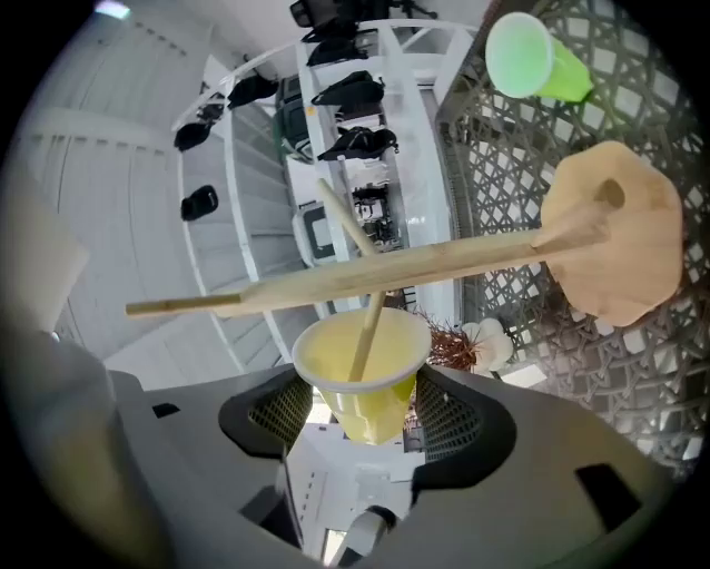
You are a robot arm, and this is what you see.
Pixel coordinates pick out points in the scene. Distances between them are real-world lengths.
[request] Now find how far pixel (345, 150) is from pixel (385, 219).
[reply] 488.1 cm
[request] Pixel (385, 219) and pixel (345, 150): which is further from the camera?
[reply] Pixel (385, 219)
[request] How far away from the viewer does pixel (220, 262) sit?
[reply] 93.2 cm
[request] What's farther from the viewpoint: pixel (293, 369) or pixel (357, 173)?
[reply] Pixel (357, 173)
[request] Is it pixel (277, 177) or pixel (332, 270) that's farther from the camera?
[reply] Pixel (277, 177)
